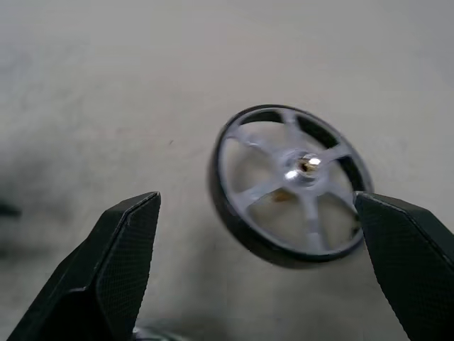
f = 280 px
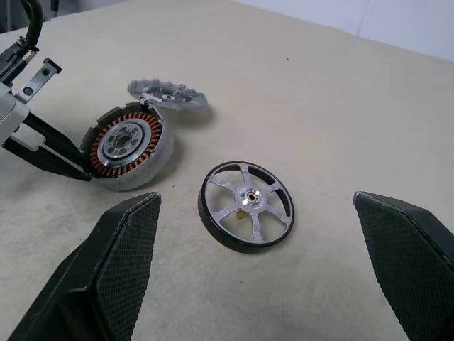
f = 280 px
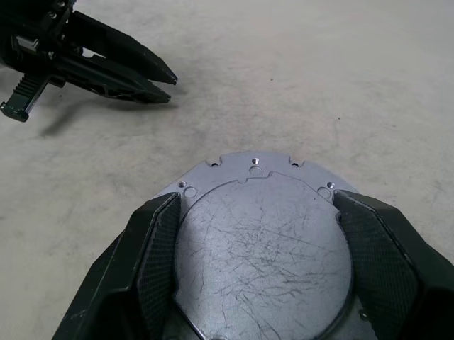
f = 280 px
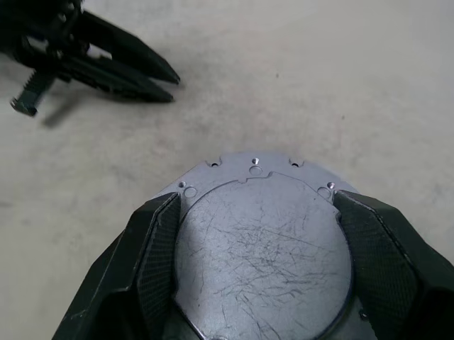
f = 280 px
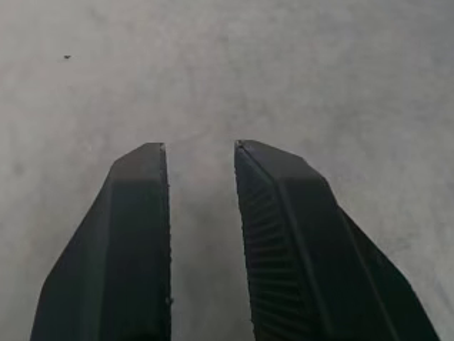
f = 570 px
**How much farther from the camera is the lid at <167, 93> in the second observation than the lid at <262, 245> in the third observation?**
8.3 in

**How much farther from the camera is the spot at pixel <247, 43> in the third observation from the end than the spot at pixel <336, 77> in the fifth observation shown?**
4.7 in

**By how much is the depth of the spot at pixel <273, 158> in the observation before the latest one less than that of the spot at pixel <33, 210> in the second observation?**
5.6 in

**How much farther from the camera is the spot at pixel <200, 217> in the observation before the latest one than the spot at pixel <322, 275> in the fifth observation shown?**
1.2 in

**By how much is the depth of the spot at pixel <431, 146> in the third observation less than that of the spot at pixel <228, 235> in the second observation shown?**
2.3 in

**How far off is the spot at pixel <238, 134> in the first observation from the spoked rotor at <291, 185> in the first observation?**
1.5 in

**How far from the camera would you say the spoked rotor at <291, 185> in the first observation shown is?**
5.4 in

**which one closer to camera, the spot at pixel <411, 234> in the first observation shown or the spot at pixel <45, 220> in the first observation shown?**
the spot at pixel <411, 234> in the first observation shown

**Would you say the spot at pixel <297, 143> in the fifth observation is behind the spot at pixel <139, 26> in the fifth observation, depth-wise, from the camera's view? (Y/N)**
N

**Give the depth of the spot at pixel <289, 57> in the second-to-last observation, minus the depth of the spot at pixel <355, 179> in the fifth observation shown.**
4.2 in

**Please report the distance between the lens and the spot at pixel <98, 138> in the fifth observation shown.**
5.6 in

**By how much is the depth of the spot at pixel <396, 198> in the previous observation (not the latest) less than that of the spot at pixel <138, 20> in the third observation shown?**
6.2 in

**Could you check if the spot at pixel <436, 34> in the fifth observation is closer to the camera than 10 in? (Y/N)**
Y

